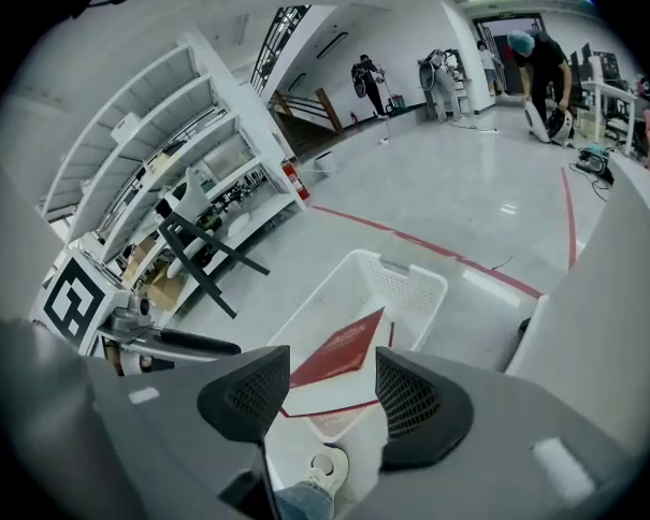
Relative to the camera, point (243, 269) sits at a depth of 128.3 centimetres.
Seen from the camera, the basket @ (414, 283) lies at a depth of 32.7 centimetres.
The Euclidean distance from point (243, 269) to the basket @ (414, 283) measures 129.8 centimetres.
